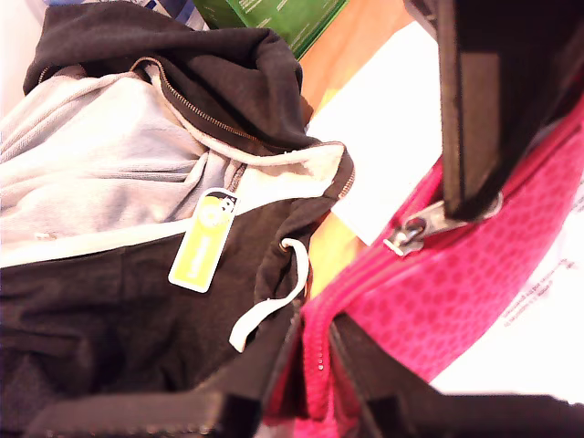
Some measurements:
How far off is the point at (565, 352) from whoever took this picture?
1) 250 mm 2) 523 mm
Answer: 1) 250 mm
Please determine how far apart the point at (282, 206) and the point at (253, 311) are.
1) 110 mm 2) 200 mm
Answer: 1) 110 mm
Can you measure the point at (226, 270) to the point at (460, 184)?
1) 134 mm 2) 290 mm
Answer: 2) 290 mm
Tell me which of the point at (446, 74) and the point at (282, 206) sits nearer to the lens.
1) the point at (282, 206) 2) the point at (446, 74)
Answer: 2) the point at (446, 74)
